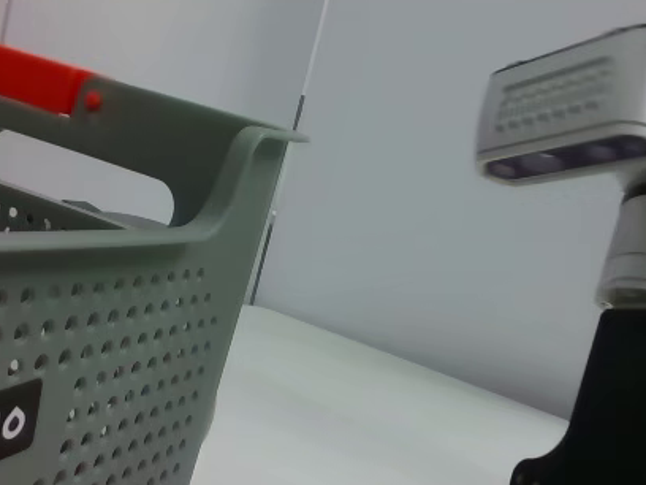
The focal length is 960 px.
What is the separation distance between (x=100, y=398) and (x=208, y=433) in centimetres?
29.0

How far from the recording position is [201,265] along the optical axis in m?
0.335

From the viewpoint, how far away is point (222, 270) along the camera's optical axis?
0.352 m

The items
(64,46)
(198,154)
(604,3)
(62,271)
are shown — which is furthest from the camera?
(604,3)

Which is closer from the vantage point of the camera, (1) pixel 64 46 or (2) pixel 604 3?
(1) pixel 64 46

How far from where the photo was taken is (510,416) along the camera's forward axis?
31.21 inches

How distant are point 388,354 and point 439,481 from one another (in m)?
0.295

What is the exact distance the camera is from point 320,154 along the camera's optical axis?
0.907m

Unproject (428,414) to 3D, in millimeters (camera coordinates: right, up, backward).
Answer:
(81, -132, -738)

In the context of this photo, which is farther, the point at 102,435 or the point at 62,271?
the point at 102,435

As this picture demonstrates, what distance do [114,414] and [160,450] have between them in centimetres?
4.6

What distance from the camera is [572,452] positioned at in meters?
0.358

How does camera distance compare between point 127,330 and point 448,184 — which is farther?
point 448,184

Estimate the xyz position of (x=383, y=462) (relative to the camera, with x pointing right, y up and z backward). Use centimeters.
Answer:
(3.9, -14.1, -61.2)

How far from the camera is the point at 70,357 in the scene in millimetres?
278

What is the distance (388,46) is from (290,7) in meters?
0.098

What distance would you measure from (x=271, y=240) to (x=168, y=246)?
637mm

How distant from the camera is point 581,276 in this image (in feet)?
2.734

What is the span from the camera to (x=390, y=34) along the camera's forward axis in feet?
2.865

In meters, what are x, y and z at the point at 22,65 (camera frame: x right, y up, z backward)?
(-0.143, 0.084, -0.463)

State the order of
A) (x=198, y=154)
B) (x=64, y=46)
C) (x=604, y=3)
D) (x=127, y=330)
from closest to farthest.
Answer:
(x=127, y=330)
(x=198, y=154)
(x=64, y=46)
(x=604, y=3)

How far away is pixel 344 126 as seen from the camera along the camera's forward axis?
896mm

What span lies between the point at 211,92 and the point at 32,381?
0.529 metres
